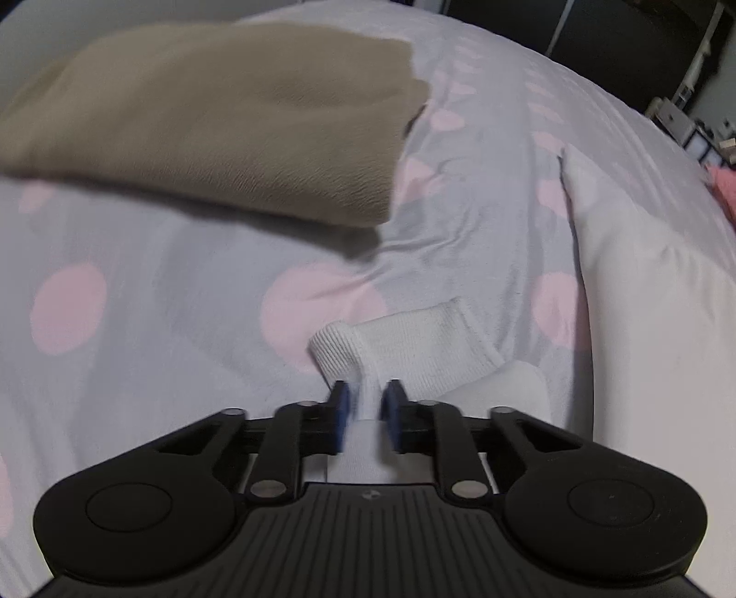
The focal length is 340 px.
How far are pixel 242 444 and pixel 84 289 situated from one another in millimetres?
171

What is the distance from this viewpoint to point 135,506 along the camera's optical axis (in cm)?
4.8

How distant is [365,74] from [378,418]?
242 millimetres

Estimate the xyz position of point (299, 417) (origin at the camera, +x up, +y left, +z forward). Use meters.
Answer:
(-0.035, 0.022, 0.098)

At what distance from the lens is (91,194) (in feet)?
0.646

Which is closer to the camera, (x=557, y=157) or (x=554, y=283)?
(x=554, y=283)

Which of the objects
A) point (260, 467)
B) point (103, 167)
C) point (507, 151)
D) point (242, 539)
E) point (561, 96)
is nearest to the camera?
point (242, 539)

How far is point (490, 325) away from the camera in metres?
0.202

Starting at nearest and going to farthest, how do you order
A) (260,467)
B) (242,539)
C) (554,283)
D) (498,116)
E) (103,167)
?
1. (242,539)
2. (260,467)
3. (103,167)
4. (554,283)
5. (498,116)

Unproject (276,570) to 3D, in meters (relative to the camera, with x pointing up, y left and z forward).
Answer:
(-0.043, 0.015, 0.042)

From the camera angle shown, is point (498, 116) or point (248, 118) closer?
point (248, 118)

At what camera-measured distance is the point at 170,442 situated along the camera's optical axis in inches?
3.01

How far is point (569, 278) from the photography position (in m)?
0.246

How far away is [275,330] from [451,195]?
179 millimetres

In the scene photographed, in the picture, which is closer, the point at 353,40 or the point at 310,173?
the point at 310,173

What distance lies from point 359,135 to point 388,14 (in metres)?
0.899

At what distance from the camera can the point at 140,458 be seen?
0.208 feet

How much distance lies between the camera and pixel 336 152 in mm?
177

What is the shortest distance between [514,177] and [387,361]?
0.824ft

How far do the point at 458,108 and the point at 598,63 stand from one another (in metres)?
1.973

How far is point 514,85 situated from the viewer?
1.665 ft

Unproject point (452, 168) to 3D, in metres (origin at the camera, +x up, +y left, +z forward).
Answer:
(0.124, -0.075, 0.290)

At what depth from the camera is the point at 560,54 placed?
1399 millimetres
